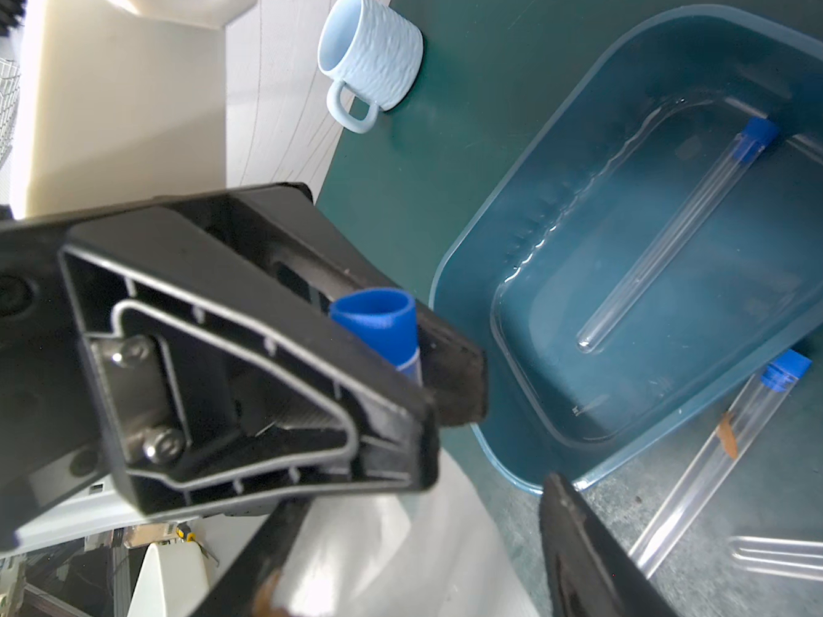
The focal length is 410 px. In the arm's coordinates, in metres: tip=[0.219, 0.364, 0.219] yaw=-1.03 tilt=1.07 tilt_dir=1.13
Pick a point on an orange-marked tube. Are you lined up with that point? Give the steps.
Orange-marked tube: at (714, 455)
Spot straight below the gripper: (695, 462)
Offset right in the image ≈ 0.009 m
Offset up in the image ≈ 0.004 m
Image right, in the arm's axes = (cos(yaw), sin(yaw)) = (cos(-1.03), sin(-1.03)) = (0.515, -0.857)
Image up, in the arm's axes = (-sin(yaw), cos(yaw)) = (0.857, 0.515)
Move = offset right * image right + offset up * image up = 0.009 * (0.515, -0.857) + 0.004 * (0.857, 0.515) = (0.008, -0.006) m
Target = tip + move = (0.219, 0.364) + (0.008, -0.006) = (0.227, 0.358) m
Length of the move = sqrt(0.008^2 + (-0.006)^2) = 0.010 m
Lined up (within 0.02 m)? 0.010 < 0.02, so yes
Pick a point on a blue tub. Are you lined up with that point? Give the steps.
Blue tub: at (520, 192)
Spot straight below the gripper: (695, 462)
Offset right in the image ≈ -0.060 m
Offset up in the image ≈ 0.158 m
Image right, in the arm's axes = (cos(yaw), sin(yaw)) = (cos(-1.03), sin(-1.03)) = (0.515, -0.857)
Image up, in the arm's axes = (-sin(yaw), cos(yaw)) = (0.857, 0.515)
Move = offset right * image right + offset up * image up = -0.060 * (0.515, -0.857) + 0.158 * (0.857, 0.515) = (0.105, 0.133) m
Target = tip + move = (0.219, 0.364) + (0.105, 0.133) = (0.324, 0.497) m
Length of the move = sqrt(0.105^2 + 0.133^2) = 0.169 m
Lined up (within 0.02 m)? 0.169 >= 0.02, so no
